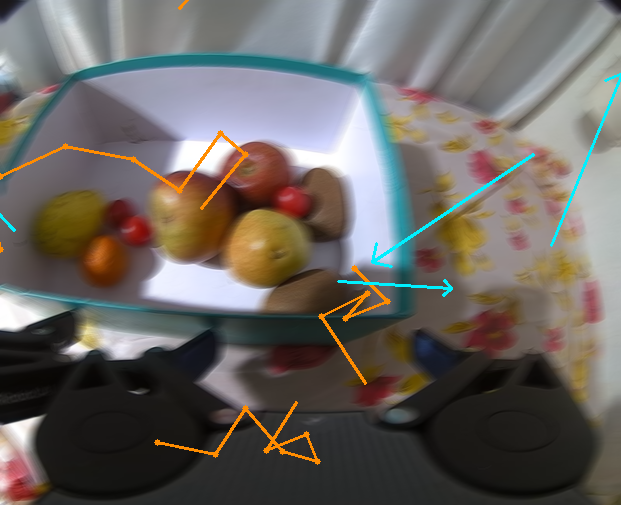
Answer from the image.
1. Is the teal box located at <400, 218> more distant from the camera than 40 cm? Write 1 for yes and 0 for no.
0
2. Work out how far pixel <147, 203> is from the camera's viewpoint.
23.9 cm
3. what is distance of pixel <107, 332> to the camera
18.9 cm
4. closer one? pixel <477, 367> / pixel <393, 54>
Pixel <477, 367>
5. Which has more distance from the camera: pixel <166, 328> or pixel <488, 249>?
Pixel <488, 249>
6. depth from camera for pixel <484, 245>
30.8 cm
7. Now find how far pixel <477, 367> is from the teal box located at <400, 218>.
10.2 cm
